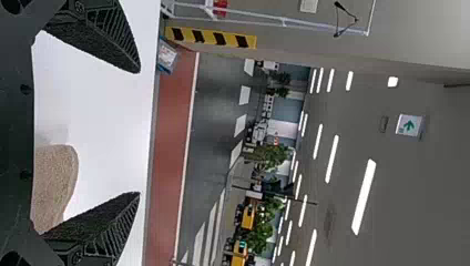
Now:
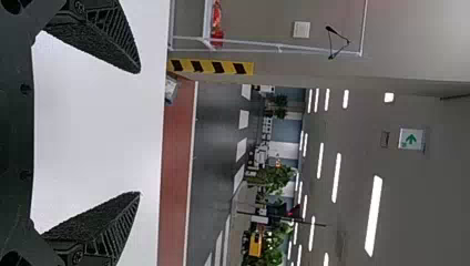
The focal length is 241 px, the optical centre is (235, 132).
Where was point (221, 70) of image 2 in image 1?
[222, 42]
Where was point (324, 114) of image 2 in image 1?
[326, 95]
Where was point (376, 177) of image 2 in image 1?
[370, 161]
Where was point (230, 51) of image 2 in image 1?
[232, 22]
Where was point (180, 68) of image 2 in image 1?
[180, 37]
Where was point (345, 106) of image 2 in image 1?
[348, 89]
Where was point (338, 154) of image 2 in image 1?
[336, 136]
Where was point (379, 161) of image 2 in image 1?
[376, 145]
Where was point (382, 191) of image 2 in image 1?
[375, 174]
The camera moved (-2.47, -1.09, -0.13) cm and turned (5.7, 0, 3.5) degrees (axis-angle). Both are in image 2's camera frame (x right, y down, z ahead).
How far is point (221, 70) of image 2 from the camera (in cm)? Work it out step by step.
In image 1: (222, 42)
Lens distortion: small
With the camera's turn undone = (222, 42) rotated by (-5.7, 0, -3.5) degrees = (218, 69)
Shift in x = 218 − 221 = -3 px, too small to triangulate
Depth by eye ≈ 207.2 cm
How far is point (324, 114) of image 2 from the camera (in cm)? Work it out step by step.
In image 1: (326, 95)
Lens distortion: small
With the camera's turn undone = (326, 95) rotated by (-5.7, 0, -3.5) degrees = (323, 114)
Shift in x = 323 − 324 = -1 px, too small to triangulate
Depth by eye ≈ 865.3 cm
